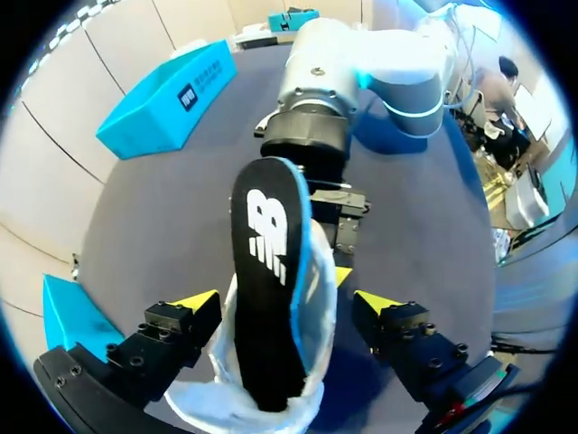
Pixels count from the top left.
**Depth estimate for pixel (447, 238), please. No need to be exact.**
I'd estimate 21 centimetres.

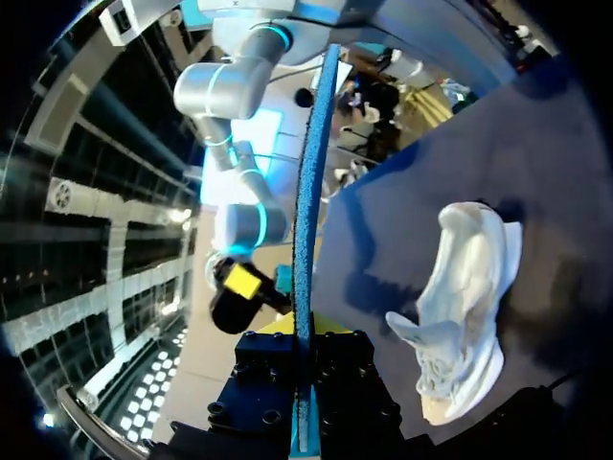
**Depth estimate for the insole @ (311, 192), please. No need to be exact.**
I'd estimate 7 centimetres.

